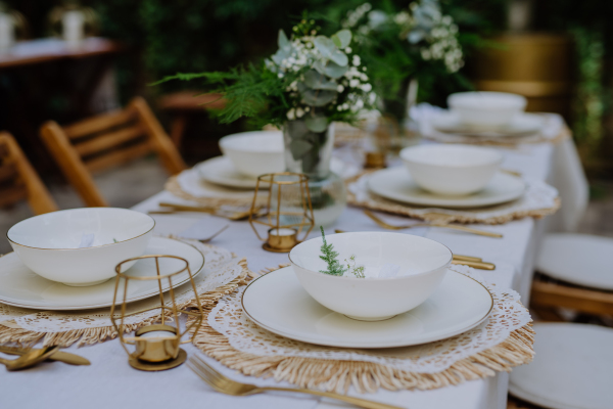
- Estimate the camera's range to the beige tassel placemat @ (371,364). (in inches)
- Roughly 38.4 in.
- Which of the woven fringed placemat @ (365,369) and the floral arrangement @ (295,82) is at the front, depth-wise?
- The woven fringed placemat sits closer.
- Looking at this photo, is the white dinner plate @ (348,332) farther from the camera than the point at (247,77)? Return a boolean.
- false
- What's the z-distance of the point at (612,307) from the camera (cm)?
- Maybe 174.1 cm.
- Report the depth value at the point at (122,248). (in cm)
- Looks like 110.3 cm.
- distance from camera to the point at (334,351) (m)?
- I'd say 0.993 m.
